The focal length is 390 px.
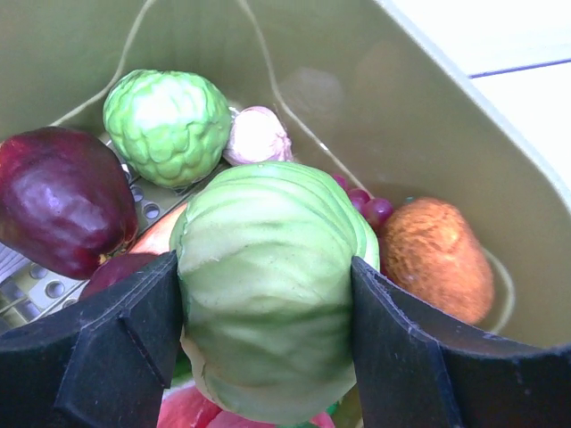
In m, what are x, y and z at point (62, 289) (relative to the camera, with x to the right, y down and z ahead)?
(-0.141, 0.048, 0.240)

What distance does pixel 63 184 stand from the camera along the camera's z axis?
0.611 ft

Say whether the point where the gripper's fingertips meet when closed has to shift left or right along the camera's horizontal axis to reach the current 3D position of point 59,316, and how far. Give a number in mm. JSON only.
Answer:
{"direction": "left", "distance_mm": 43}

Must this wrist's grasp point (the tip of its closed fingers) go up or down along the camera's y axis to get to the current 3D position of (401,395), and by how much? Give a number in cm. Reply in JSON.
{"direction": "down", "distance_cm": 1.8}

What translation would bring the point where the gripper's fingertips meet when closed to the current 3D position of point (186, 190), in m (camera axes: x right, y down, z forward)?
(-0.062, -0.035, 0.119)

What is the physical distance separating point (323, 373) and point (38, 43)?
19.0cm

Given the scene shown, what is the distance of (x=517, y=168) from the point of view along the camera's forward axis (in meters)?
0.164

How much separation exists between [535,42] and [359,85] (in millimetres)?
347

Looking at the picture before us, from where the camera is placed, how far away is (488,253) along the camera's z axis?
19.6cm

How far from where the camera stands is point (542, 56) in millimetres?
424

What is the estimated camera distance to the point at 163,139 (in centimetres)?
20.8

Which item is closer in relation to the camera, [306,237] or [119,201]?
[306,237]

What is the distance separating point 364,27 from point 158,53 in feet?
0.419

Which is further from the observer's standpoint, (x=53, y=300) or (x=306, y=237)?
(x=53, y=300)

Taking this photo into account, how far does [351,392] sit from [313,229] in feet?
0.428

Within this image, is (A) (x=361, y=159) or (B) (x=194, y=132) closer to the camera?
(B) (x=194, y=132)

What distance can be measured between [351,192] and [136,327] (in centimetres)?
17.5

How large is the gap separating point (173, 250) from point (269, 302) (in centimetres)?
4.6

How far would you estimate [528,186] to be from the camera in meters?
0.165

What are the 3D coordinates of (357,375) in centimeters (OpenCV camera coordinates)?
(2.3, 5.1, 12.2)

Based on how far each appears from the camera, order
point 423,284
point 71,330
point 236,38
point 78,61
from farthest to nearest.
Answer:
point 236,38 > point 78,61 > point 423,284 > point 71,330

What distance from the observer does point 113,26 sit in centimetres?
20.1

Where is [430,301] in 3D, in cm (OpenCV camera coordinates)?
(6.5, 3.9, 17.4)

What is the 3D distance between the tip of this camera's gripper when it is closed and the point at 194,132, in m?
0.100

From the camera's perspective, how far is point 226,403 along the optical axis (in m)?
0.126

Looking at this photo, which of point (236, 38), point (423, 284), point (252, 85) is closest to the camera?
point (423, 284)

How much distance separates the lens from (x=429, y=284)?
0.567 feet
